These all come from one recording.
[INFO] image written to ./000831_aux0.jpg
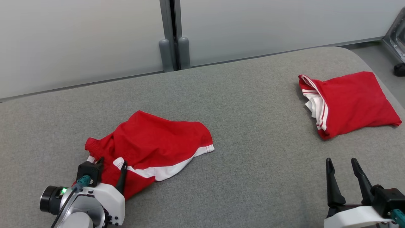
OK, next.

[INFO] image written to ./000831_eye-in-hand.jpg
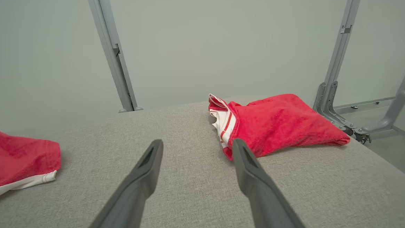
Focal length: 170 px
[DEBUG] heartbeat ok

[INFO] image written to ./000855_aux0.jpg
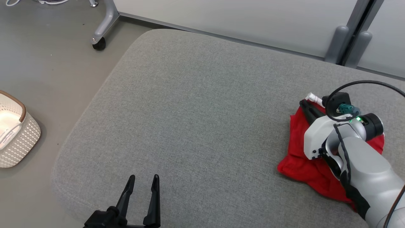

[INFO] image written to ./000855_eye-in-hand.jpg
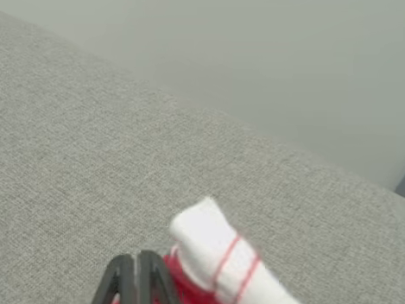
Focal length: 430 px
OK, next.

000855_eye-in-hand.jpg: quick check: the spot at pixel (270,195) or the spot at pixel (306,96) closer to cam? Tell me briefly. The spot at pixel (270,195) is closer.
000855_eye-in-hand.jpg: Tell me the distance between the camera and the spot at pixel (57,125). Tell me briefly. Roughly 24.9 cm.
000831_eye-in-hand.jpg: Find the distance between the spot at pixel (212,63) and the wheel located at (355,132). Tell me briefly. The distance is about 75.5 cm.
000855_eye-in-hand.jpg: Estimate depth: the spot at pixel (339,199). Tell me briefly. The spot at pixel (339,199) sits about 24.4 cm away.
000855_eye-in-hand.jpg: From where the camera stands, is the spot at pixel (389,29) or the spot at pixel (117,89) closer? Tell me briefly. That would be the spot at pixel (117,89).
